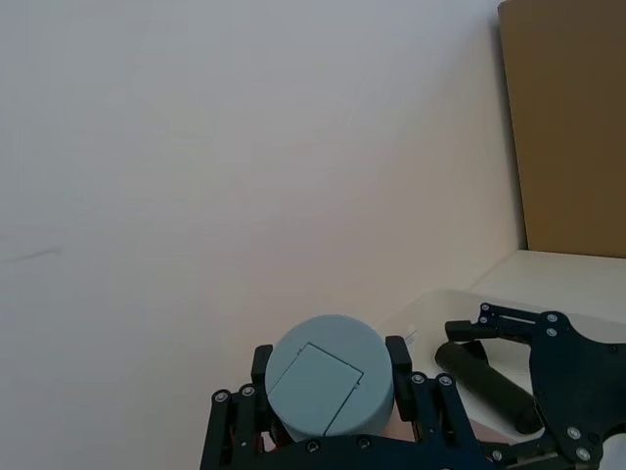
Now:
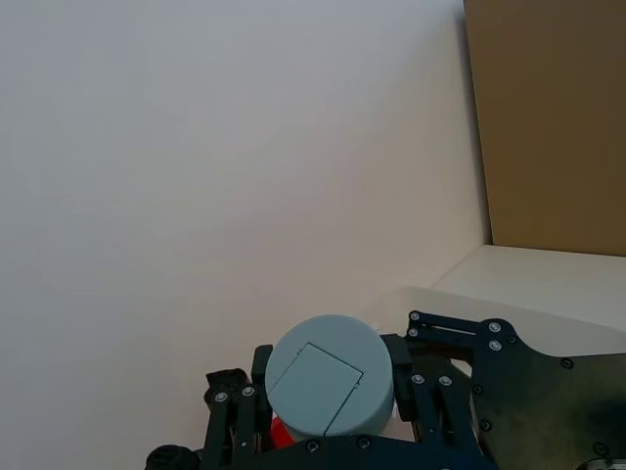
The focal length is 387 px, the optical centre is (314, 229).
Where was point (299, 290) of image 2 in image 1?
[339, 291]
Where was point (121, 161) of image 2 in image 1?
[180, 168]
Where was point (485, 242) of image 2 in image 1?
[520, 247]
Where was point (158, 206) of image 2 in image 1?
[212, 209]
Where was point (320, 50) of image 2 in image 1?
[359, 61]
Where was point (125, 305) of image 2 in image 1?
[181, 302]
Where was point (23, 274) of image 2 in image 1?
[96, 270]
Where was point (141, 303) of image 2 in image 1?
[195, 299]
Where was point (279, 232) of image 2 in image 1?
[320, 235]
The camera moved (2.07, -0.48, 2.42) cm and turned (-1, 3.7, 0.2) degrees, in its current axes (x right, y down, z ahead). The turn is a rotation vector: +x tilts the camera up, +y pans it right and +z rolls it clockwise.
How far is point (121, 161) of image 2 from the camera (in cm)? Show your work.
Same point in image 1: (180, 168)
Lens distortion: small
Corrected for the turn = (180, 168) rotated by (1, -3.7, -0.2) degrees = (151, 160)
Disparity in x = 151 - 121 = 30 px
Pixels from centre = 151 - 314 = -163 px
Depth = (focal length * move right - pixels from centre * move ahead) / disparity = (387 * 2.07 - (-163) * 2.42) / 30 = (801.09 - (-394.46)) / 30 = 1195.55 / 30 = 39.9 cm
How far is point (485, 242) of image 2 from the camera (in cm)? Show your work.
Same point in image 1: (520, 247)
Lens distortion: small
Corrected for the turn = (520, 247) rotated by (1, -3.7, -0.2) degrees = (489, 239)
Disparity in x = 489 - 485 = 4 px, too small to triangulate
Estimated depth: about 89.7 cm
